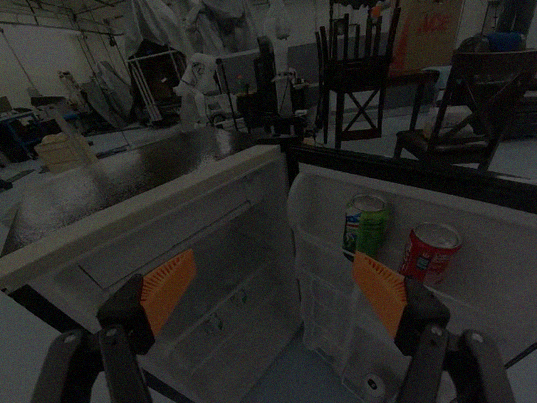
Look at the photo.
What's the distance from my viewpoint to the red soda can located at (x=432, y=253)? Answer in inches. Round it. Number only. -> 10
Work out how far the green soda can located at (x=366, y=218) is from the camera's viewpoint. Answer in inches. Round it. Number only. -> 12
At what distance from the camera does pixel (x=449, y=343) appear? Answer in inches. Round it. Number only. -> 4
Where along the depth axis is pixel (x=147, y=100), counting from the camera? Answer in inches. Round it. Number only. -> 181
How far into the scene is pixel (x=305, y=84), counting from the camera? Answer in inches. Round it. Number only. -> 102
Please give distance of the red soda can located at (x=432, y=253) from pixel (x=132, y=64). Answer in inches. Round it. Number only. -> 222
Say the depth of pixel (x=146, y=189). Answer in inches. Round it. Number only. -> 13
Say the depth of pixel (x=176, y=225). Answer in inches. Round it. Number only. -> 15
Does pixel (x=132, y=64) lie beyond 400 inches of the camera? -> nope
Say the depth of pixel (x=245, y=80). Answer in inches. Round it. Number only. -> 112
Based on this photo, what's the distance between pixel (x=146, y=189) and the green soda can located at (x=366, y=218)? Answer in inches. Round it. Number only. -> 14
